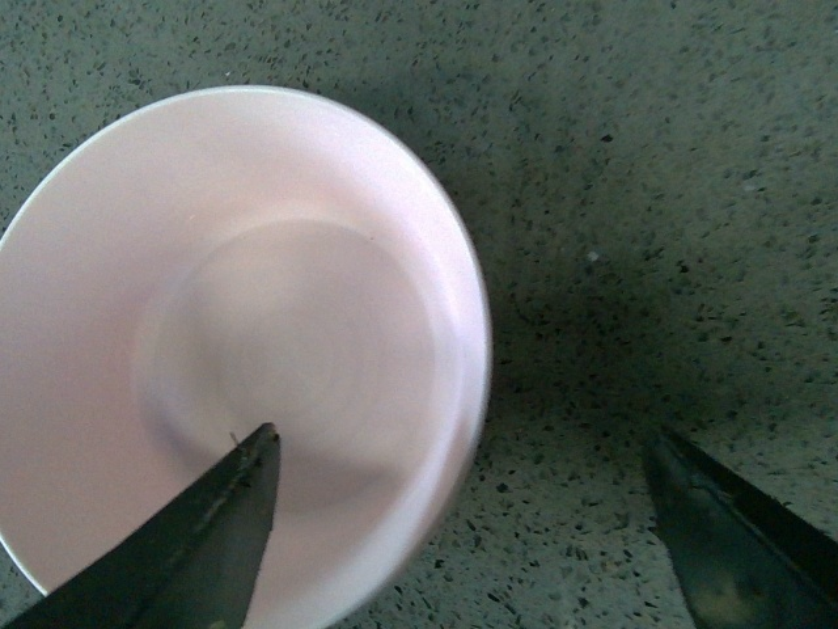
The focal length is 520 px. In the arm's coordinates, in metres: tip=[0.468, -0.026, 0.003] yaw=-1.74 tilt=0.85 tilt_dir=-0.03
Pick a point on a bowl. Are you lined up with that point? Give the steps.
Bowl: at (242, 258)
Spot straight below the gripper: (460, 438)
Offset right in the picture ≈ -0.063 m
Offset up in the picture ≈ 0.052 m
Picture right, in the arm's axes = (cos(yaw), sin(yaw)) = (cos(-1.74), sin(-1.74)) = (-0.168, -0.986)
Picture up, in the arm's axes = (-sin(yaw), cos(yaw)) = (0.986, -0.168)
Move = offset right × picture right + offset up × picture up = -0.063 × (-0.168, -0.986) + 0.052 × (0.986, -0.168) = (0.062, 0.053) m
Goal = tip + move = (0.468, -0.026) + (0.062, 0.053) = (0.530, 0.027) m
Length of the move = √(0.062² + 0.053²) = 0.082 m
Lined up (within 0.02 m)? 0.082 ≥ 0.02, so no
